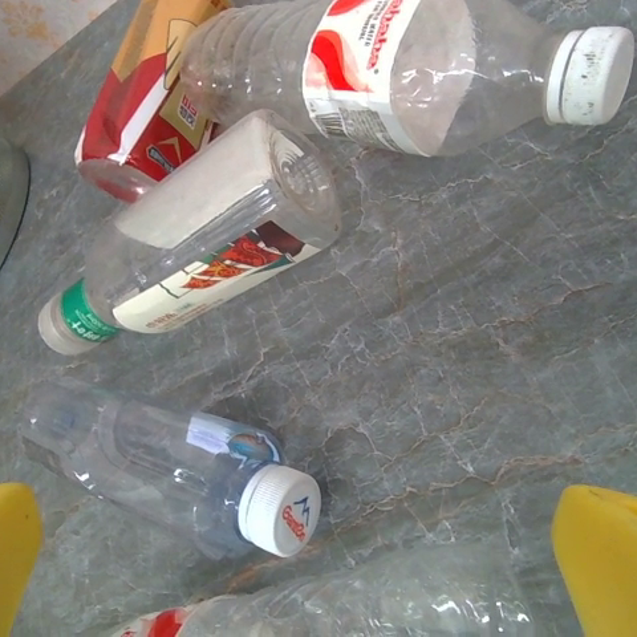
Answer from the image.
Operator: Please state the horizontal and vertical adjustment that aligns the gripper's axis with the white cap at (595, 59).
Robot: The alignment correction needed for the white cap at (595, 59) in the gripper frame is 9.9 centimeters to the right and 7.4 centimeters up.
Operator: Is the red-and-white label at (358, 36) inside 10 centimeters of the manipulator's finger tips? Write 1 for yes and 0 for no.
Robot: 0
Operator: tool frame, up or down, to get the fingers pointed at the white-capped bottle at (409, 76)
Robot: For pointing at the white-capped bottle at (409, 76), the required vertical shift in the gripper's frame is up.
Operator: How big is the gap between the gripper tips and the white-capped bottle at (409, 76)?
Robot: 17.2 centimeters, roughly.
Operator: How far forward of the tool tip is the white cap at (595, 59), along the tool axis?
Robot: Looks like 12.2 centimeters.
